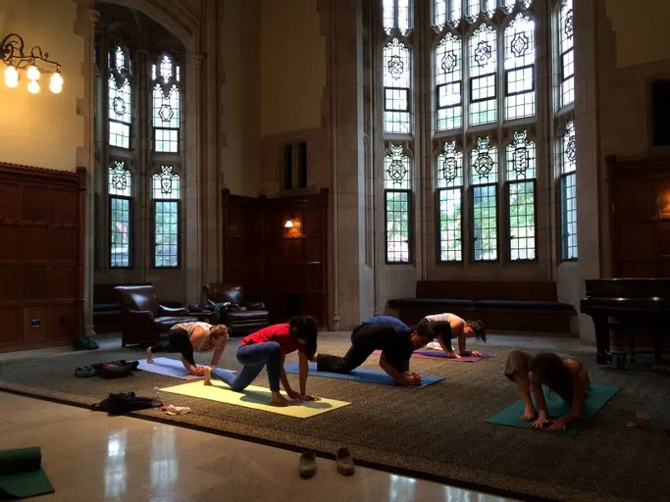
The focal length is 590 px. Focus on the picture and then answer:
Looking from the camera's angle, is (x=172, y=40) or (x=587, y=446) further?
(x=172, y=40)

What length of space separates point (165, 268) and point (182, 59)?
17.2 feet

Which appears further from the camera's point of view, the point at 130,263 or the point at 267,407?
the point at 130,263

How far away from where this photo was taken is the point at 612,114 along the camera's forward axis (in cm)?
896

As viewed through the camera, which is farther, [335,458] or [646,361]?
[646,361]

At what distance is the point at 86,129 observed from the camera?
958cm

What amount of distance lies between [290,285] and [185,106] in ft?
15.6

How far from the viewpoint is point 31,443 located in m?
4.04

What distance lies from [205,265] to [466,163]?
6.01m

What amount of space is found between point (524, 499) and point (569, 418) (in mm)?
1486

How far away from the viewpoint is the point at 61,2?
9312 mm

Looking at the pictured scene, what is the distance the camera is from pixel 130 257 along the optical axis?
538 inches

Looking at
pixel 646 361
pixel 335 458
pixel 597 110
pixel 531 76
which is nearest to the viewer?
pixel 335 458

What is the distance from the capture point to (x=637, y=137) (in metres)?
8.77

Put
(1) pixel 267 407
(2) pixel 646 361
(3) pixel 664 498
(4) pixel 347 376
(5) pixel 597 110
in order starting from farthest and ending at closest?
(5) pixel 597 110, (2) pixel 646 361, (4) pixel 347 376, (1) pixel 267 407, (3) pixel 664 498

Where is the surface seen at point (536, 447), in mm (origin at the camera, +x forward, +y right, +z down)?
(3848, 1321, 1292)

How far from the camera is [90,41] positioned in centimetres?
970

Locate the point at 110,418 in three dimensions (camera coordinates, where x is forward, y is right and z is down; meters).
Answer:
(4.79, -1.84, 1.37)

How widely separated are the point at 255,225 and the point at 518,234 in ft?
18.3

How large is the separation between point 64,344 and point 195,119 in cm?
520

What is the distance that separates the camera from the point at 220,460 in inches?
144

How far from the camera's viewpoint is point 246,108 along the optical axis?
12844 mm

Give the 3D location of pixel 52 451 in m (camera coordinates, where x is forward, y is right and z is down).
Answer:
(3.87, -1.86, 1.32)
